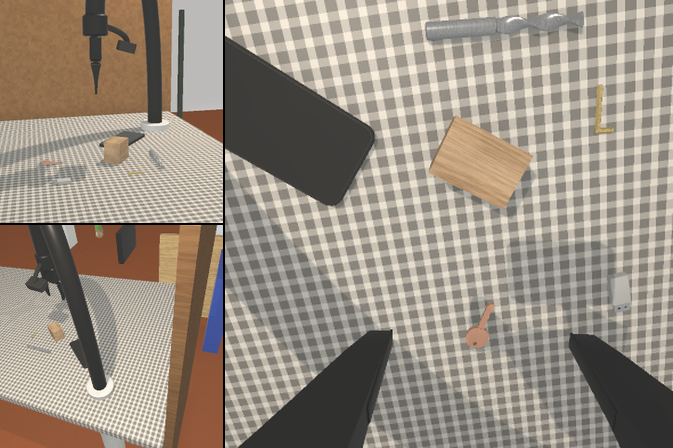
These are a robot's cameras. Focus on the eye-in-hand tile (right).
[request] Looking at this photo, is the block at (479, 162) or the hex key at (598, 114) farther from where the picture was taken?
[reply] hex key
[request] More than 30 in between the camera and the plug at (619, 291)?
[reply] nope
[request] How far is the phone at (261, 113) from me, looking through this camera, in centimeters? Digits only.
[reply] 22.9
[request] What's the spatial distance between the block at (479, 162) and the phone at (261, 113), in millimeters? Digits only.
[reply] 168
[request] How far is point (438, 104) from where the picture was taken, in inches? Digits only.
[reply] 9.4
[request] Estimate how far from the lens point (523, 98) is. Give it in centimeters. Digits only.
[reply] 23.8
